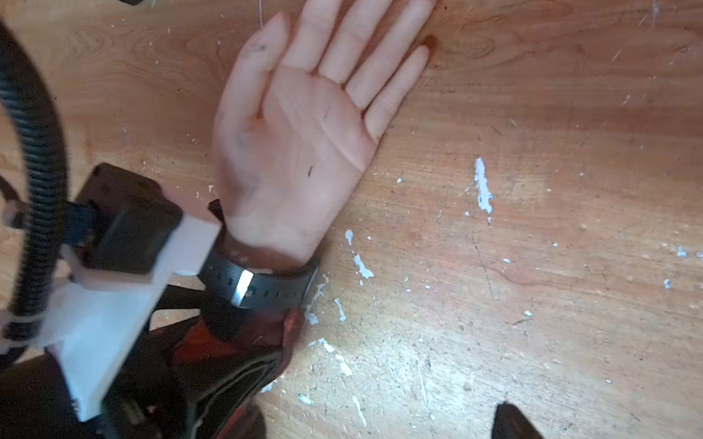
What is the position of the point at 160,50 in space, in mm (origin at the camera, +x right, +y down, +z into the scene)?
(-166, -138, 345)

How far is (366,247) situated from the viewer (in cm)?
24.5

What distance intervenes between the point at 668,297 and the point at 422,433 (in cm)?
15.0

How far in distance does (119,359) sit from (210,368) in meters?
0.051

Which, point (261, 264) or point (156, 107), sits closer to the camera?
point (261, 264)

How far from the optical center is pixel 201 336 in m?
0.233

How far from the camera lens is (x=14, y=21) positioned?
0.490 metres

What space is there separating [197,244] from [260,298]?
0.061m

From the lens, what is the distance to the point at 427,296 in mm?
224

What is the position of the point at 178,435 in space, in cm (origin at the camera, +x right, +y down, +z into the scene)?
(-8.3, 9.7, 19.3)

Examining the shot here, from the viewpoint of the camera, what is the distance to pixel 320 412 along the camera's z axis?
272 mm

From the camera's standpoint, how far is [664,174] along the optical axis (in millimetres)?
160

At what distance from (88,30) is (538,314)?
477mm

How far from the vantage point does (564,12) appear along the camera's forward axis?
17.7 centimetres

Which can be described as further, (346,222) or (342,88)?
(346,222)

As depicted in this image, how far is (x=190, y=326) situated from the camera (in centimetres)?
23.9
